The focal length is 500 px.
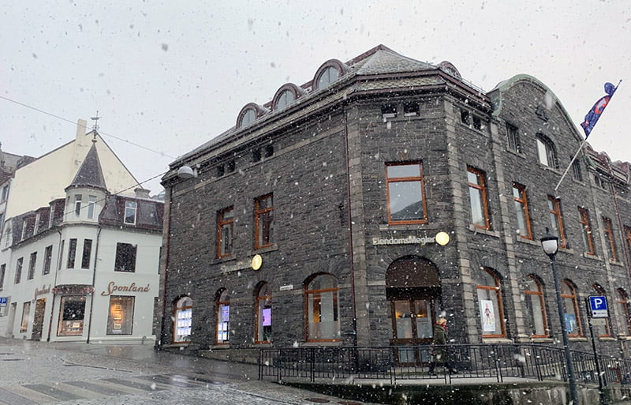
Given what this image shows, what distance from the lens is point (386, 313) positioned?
1502 cm

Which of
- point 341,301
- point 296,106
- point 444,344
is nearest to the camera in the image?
point 444,344

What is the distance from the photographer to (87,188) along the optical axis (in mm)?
30797

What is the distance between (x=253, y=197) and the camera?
20.2m

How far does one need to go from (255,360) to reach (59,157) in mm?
26513

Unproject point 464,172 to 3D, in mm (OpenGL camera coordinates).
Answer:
(5084, 1019, -16875)

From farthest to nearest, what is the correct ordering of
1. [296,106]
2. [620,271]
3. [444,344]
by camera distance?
[620,271]
[296,106]
[444,344]

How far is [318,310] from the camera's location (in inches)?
668

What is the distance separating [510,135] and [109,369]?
1691 cm

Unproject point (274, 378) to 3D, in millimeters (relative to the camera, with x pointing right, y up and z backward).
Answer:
(-1159, -4922, -13883)

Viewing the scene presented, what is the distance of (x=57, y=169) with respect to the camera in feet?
120

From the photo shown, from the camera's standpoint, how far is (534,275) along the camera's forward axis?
1877 cm

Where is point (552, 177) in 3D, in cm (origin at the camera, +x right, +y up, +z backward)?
(1033, 110, -2162)

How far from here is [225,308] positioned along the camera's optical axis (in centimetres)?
2062

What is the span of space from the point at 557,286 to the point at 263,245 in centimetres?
1108

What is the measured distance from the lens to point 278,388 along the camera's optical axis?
1260cm

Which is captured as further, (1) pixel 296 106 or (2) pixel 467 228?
(1) pixel 296 106

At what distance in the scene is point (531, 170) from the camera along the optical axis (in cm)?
2023

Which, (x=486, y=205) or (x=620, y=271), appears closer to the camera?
(x=486, y=205)

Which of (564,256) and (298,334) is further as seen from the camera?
(564,256)

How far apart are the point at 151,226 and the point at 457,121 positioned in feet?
74.9

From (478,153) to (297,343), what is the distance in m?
9.25

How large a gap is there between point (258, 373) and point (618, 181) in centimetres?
2276
